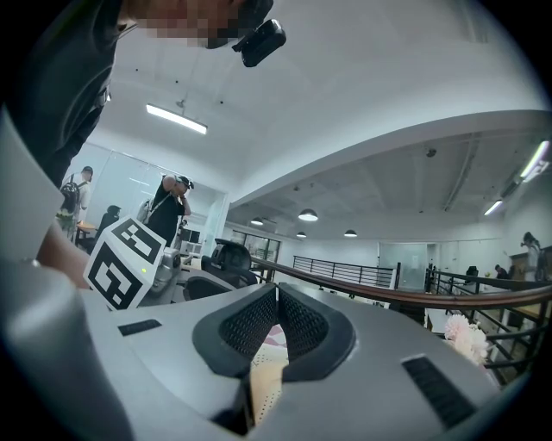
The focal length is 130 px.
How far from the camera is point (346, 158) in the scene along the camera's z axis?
119.5 centimetres

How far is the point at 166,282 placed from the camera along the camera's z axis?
0.11 meters

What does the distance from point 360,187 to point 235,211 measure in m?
4.97

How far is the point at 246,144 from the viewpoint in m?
3.21

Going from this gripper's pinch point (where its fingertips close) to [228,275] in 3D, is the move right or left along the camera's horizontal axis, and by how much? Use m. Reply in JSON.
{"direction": "left", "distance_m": 0.284}

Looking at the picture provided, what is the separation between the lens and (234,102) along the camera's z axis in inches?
83.56

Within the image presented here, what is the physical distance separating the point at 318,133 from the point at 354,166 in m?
2.13

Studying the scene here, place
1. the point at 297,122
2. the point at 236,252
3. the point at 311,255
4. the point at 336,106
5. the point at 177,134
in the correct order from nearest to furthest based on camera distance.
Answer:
the point at 236,252, the point at 336,106, the point at 297,122, the point at 177,134, the point at 311,255

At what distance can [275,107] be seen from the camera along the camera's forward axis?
7.049 feet

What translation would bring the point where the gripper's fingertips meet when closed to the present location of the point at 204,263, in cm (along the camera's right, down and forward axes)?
(-51.5, 27.4, 76.7)

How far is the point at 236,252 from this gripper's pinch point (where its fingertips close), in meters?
0.74

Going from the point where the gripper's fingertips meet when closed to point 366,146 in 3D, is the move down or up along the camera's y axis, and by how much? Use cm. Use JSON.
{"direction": "up", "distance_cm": 72.0}

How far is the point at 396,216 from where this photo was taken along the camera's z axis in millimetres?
4319

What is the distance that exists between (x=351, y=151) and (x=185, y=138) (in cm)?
379.4

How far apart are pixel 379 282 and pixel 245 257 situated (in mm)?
7095

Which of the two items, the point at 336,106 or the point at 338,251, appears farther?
the point at 338,251

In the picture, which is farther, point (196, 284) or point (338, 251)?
point (338, 251)

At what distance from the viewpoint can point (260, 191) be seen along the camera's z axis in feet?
8.04

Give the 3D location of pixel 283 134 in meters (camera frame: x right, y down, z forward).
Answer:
(0.148, -1.583, 2.198)

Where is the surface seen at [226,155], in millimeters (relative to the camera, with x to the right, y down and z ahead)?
(-1412, -1840, 3423)

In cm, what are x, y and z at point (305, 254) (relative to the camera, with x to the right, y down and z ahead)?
(180.0, 210.8, 751.0)

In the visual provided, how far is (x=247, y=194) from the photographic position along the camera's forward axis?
271.7cm

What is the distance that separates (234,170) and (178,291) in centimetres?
389.0

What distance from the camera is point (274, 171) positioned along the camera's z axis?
6.678ft

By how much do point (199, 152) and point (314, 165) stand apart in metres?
3.23

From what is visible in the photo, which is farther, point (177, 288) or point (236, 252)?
point (236, 252)

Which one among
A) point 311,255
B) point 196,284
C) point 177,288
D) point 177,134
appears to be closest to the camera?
point 177,288
